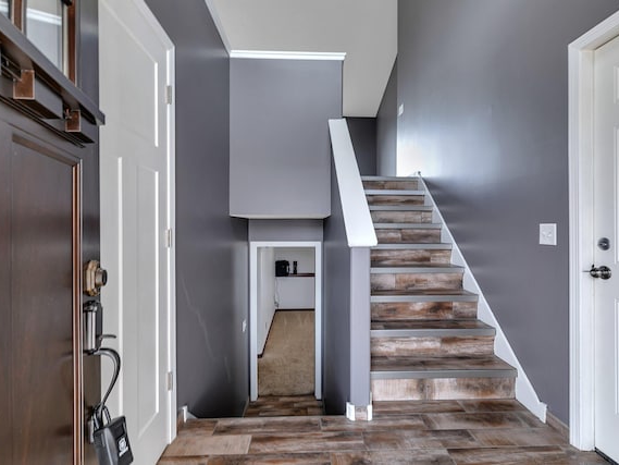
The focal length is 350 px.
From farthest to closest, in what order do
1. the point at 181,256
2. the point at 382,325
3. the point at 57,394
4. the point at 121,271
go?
the point at 382,325 > the point at 181,256 > the point at 121,271 > the point at 57,394

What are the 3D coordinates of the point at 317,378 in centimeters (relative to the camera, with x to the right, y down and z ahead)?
(10, 183, 442)

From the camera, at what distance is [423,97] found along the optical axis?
3958 mm

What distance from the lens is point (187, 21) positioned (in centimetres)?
208

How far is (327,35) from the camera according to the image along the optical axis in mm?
5030

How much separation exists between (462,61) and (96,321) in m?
3.16

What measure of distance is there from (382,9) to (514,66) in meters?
3.19

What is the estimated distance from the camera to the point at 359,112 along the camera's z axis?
26.6ft

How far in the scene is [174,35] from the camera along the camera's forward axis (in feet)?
6.12

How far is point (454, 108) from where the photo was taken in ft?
10.1

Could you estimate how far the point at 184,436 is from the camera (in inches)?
69.5

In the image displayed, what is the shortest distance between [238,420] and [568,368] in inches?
66.6

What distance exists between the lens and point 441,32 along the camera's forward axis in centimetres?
342

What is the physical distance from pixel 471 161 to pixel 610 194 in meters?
1.24

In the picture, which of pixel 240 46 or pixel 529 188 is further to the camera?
pixel 240 46

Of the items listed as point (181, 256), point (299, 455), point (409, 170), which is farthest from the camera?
point (409, 170)

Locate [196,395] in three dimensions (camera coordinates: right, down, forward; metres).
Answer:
(-0.68, 0.98, 2.14)

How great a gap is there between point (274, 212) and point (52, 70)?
8.90 ft

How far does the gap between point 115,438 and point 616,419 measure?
1965 mm

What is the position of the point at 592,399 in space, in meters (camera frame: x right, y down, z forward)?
(1.32, 0.78, 1.61)

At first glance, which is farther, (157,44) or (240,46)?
(240,46)

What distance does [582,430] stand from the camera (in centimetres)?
161
